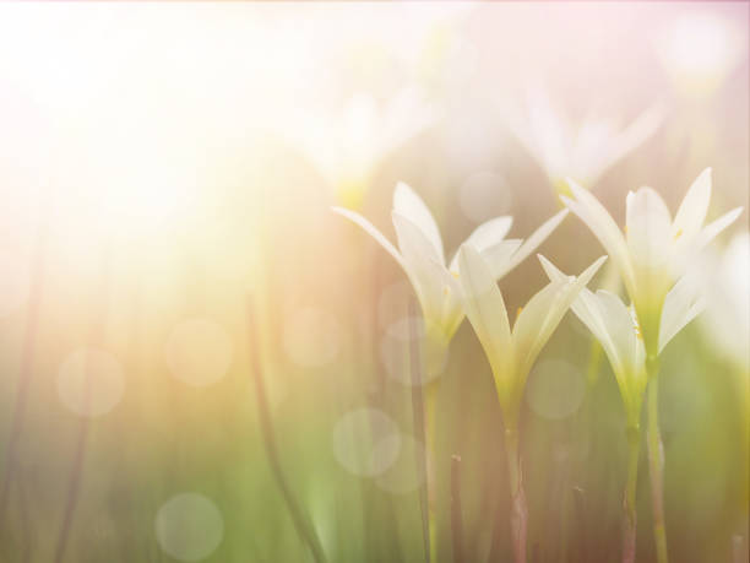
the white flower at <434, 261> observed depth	0.224 metres
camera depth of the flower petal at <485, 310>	0.226 metres
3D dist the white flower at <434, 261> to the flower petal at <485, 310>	0.016 metres
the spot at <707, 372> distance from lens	0.316 metres
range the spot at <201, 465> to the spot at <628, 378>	0.141 metres
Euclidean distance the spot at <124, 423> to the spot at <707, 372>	0.183 metres
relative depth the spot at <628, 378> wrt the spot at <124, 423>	-0.083 metres
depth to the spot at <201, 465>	0.309 metres
